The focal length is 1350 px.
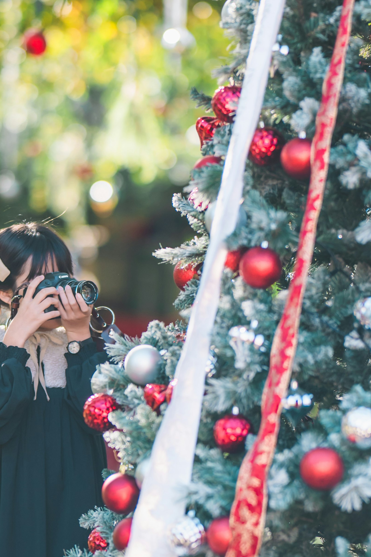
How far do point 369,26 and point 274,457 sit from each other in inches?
48.3

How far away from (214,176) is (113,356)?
0.62 m

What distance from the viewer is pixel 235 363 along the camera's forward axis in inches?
136

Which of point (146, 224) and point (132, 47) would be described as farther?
point (146, 224)

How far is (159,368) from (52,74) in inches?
416

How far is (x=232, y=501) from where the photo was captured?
3.36 metres

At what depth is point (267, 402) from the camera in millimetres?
3301

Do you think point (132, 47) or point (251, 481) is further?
point (132, 47)

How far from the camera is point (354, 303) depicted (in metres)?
3.51

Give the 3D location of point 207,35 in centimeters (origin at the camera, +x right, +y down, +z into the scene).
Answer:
(22, -238, 1360)

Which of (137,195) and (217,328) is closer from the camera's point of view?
(217,328)

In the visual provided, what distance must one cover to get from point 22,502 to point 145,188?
1068cm

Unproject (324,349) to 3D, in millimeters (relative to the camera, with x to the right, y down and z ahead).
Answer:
(360, 184, 3494)

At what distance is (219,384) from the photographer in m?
3.45

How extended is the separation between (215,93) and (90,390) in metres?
1.08

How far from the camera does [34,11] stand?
8.91m

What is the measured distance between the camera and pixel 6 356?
415cm

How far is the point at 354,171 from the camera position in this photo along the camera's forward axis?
345cm

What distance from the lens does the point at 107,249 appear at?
63.1 ft

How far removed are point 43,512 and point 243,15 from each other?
1.59 metres

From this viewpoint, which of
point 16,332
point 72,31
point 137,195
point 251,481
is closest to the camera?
point 251,481

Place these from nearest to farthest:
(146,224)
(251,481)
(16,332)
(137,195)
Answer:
(251,481) < (16,332) < (137,195) < (146,224)

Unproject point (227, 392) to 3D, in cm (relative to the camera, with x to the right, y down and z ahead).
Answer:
(11, 29, 344)
